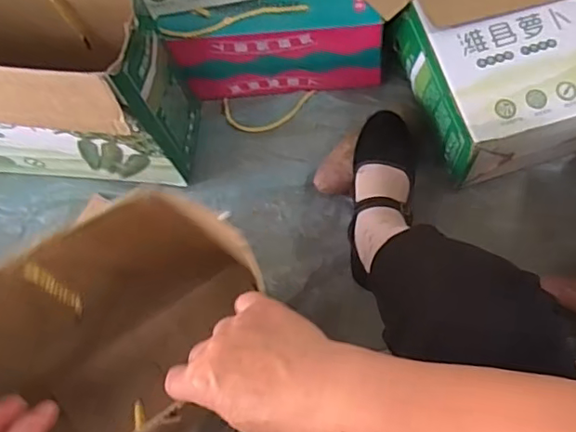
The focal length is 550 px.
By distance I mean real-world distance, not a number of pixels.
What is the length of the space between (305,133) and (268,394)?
2.082 feet

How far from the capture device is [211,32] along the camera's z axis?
0.798 meters

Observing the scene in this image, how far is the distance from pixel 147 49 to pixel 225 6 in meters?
0.176

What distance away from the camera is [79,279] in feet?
1.658

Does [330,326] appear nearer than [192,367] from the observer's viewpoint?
No

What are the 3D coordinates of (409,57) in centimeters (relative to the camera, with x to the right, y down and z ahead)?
(17.8, -22.5, 80.4)

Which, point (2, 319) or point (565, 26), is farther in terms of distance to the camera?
point (565, 26)

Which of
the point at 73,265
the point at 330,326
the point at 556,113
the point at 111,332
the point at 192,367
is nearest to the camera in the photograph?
the point at 192,367

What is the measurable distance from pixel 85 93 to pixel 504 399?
21.98 inches

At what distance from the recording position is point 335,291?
78.6cm

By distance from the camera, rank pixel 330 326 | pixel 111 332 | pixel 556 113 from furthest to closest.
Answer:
pixel 330 326 → pixel 556 113 → pixel 111 332

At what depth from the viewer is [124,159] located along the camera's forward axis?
0.819 metres

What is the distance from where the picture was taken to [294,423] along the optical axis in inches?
11.66

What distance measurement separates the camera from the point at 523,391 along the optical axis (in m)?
0.258

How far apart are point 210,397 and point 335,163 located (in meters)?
0.534

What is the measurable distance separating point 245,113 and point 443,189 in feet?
1.106

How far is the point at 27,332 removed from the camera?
1.758 feet

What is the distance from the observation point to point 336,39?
2.620 feet

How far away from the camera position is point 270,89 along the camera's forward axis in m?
0.912

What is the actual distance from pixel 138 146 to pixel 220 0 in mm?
229

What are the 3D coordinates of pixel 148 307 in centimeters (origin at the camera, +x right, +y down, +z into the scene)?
(-14.8, 10.3, 62.2)

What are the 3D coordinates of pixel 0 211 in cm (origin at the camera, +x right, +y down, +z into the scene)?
(-43.4, 0.0, 93.2)

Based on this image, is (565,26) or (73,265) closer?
(73,265)
